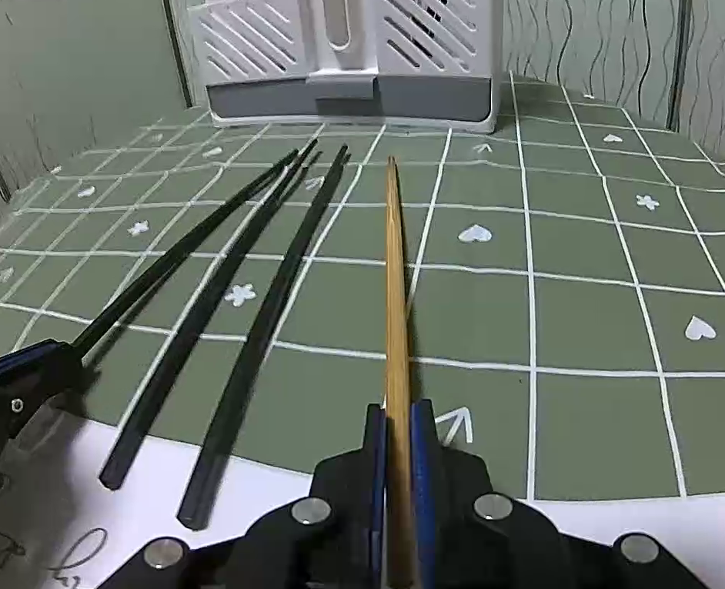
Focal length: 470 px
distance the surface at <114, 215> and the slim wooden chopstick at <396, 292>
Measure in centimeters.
21.8
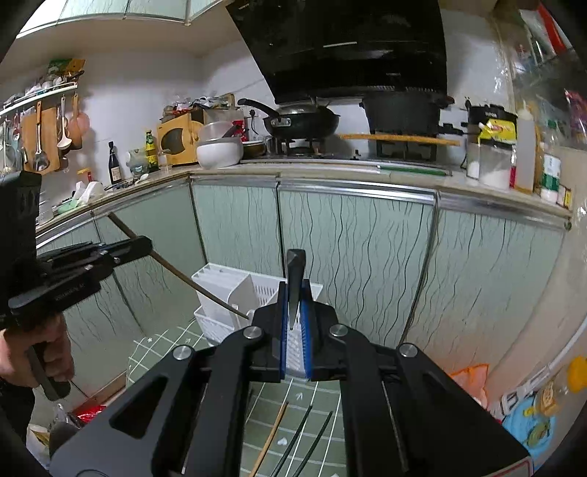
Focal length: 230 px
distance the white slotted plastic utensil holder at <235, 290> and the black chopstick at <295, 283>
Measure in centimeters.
28.3
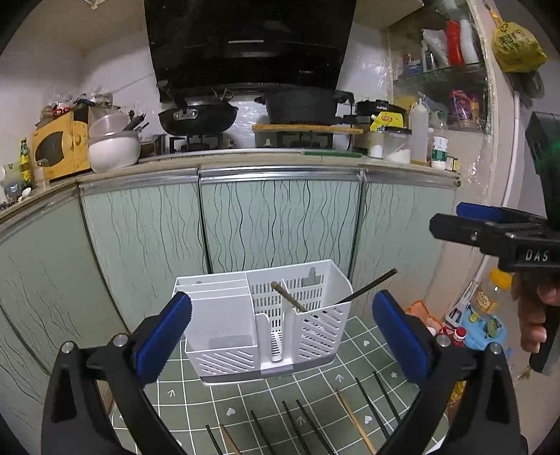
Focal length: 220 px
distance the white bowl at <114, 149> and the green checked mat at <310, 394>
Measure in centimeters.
76.2
